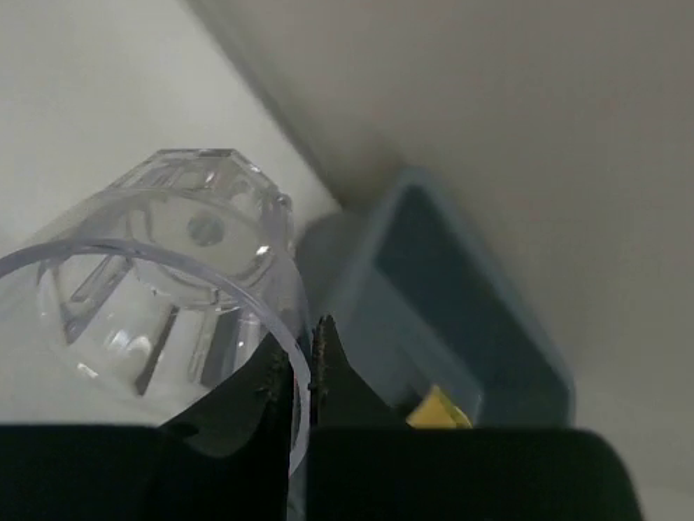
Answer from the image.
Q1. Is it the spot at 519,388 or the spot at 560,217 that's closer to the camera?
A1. the spot at 560,217

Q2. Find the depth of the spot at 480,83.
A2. approx. 46.9cm

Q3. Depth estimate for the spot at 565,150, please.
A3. approx. 48.7cm

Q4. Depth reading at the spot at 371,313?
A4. approx. 69.9cm

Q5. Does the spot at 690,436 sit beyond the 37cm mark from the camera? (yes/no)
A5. yes

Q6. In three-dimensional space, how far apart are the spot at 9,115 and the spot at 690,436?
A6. approx. 89.4cm

